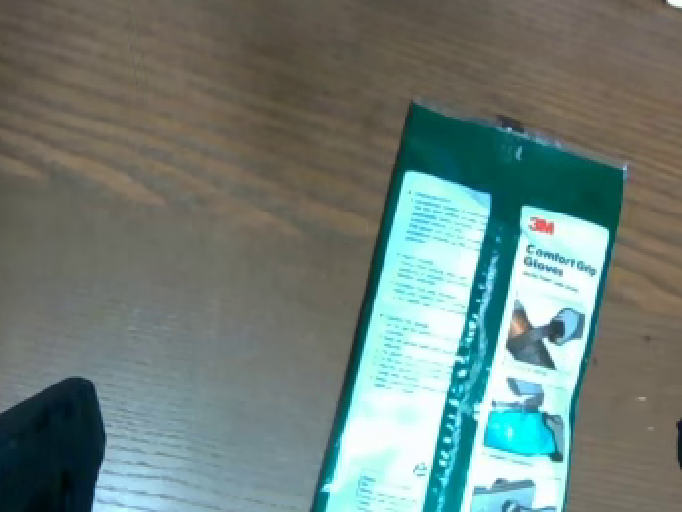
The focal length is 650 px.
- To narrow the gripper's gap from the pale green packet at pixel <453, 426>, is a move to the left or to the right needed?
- Right.
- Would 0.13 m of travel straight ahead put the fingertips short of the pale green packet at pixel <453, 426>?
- Yes.
